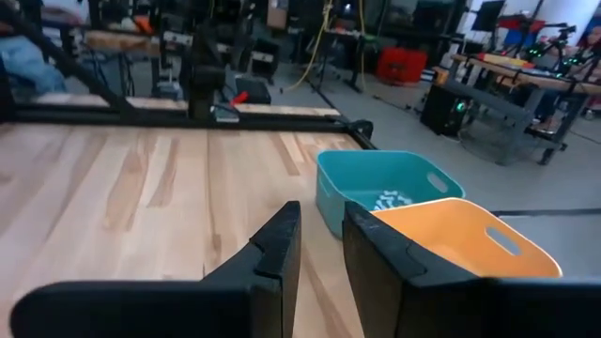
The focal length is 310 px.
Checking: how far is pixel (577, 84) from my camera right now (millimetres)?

approx. 2709 millimetres

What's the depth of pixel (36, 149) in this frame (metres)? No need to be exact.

approx. 0.51 metres

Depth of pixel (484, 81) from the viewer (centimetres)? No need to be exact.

approx. 351 centimetres

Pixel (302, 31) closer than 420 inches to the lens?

yes

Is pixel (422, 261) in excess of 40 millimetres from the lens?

yes

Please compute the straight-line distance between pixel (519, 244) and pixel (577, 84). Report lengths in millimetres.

approx. 3346 millimetres

